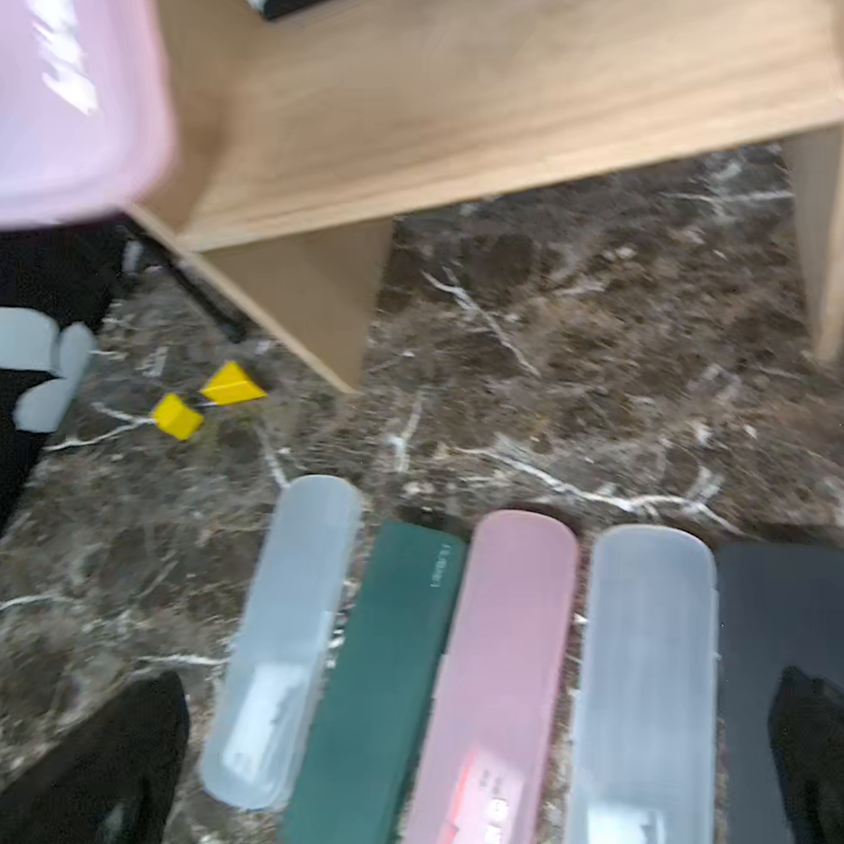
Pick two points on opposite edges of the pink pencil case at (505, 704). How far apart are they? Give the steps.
True span: about 7.7 cm
Edge pixels: (435, 691), (553, 713)
Span in pixels = sqrt((553 - 435)^2 + (713 - 691)^2) = 120 px
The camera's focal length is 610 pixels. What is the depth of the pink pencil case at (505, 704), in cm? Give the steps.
Distance from the camera = focal length * true span / span in pixels = 610 * 7.7 / 120 = 39.1 cm
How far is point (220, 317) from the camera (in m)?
0.635
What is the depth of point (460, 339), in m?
0.542
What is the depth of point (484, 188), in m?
0.316
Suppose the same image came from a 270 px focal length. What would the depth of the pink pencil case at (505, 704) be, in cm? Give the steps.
Distance from the camera = focal length * true span / span in pixels = 270 * 7.7 / 120 = 17.3 cm
